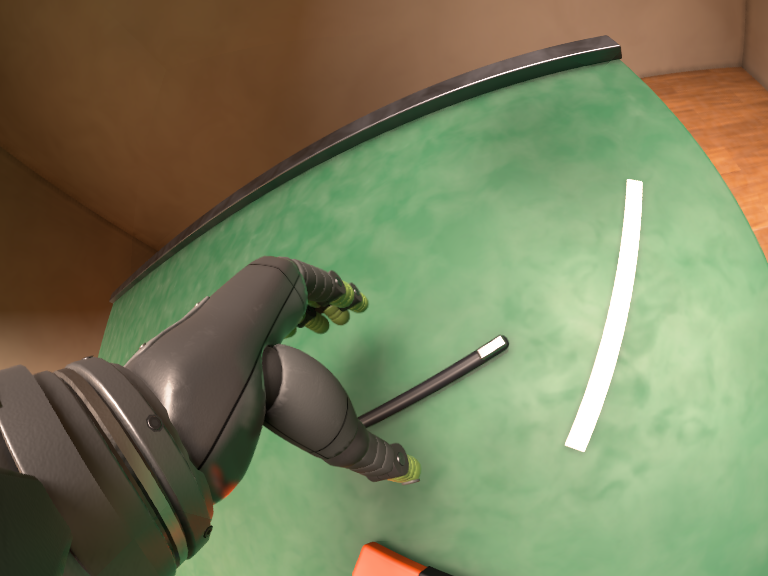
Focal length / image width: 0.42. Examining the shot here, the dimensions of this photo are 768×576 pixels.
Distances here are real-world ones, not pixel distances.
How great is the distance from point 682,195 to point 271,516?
1.572 feet

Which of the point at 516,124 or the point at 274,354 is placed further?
the point at 516,124

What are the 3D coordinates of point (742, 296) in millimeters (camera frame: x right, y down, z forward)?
(258, 6, 127)

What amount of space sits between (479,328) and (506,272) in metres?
0.050

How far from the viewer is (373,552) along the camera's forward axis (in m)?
0.181

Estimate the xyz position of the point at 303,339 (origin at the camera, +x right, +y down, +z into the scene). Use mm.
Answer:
(-85, 54, 329)

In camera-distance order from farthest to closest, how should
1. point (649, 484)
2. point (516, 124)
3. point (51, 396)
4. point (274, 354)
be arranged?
point (516, 124) → point (649, 484) → point (274, 354) → point (51, 396)

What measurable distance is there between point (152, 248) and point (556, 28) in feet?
11.117

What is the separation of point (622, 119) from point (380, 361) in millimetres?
342

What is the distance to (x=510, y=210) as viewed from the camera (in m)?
0.265

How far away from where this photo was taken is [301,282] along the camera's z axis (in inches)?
5.23

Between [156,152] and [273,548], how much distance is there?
2.155 meters

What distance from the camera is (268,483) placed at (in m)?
0.272

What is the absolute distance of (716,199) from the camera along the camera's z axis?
0.518 feet

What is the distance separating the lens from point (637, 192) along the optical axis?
201mm

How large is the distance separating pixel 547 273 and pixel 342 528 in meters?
0.266

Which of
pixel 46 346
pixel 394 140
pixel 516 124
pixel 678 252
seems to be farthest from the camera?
pixel 46 346

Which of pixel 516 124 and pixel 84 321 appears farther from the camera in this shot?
pixel 84 321

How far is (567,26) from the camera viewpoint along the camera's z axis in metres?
0.892

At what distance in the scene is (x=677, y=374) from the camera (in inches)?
5.65

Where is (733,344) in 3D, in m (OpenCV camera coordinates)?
(0.238, 0.038, 0.123)

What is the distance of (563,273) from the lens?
0.715 feet

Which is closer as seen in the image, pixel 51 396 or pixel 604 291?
pixel 51 396
